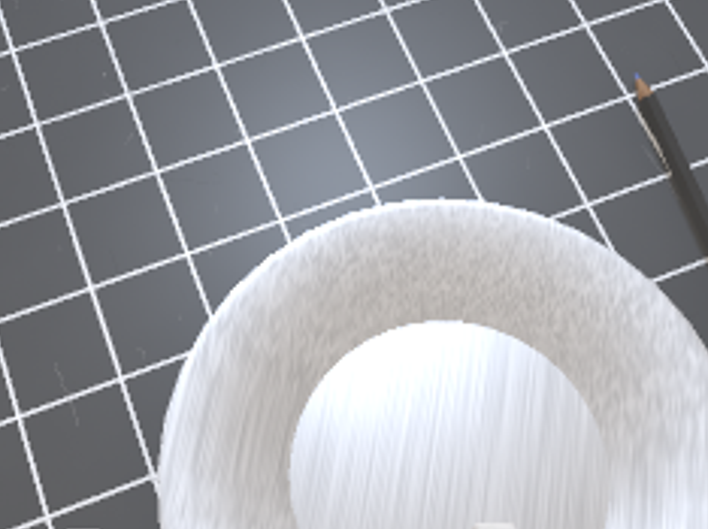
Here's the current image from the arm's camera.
Compute the depth of the pencil at pixel [703, 216] in camera coordinates. (Unit: millimetres)
316 mm
Compute the depth of the plate at pixel [425, 436] in camera coordinates. (Unit: millimetres)
285 mm
Compute the depth of the surface at [437, 231] in camera coordinates. (Unit: millimetres)
303 mm
Compute the depth of the surface at [285, 488] in camera coordinates. (Unit: millimetres)
277 mm
Compute the depth of the surface at [506, 216] in camera coordinates. (Unit: millimetres)
302 mm
Compute the depth of the surface at [370, 409] in camera coordinates. (Unit: millimetres)
289 mm
